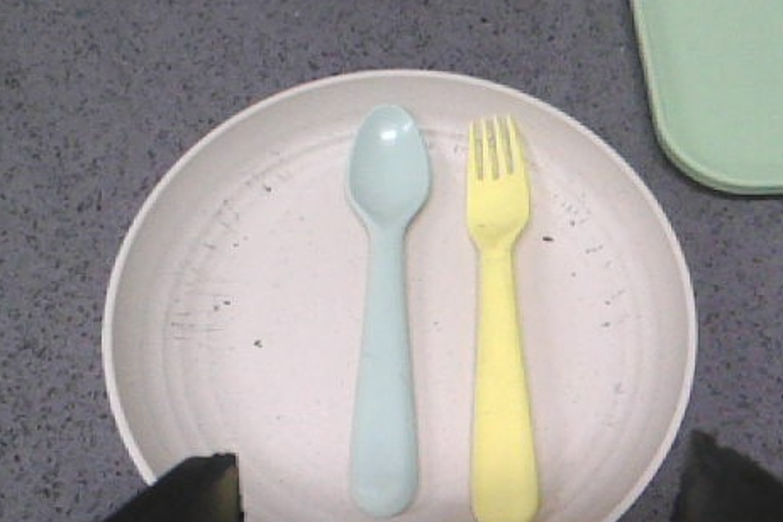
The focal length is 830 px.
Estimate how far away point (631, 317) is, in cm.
30.3
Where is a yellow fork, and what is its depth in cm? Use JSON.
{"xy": [499, 324], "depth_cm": 29.5}
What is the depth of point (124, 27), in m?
0.363
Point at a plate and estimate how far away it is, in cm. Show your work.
Location: (236, 317)
Endpoints: (189, 152), (617, 520)
Span in pixels = sqrt((617 - 189)^2 + (520 - 152)^2) = 564 px
Real span ≈ 19.5 cm
Distance = focal length * real span / span in pixels = 830 * 19.5 / 564 = 28.7 cm
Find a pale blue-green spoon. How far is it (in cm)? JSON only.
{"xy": [387, 307], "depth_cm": 30.1}
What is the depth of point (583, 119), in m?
0.353
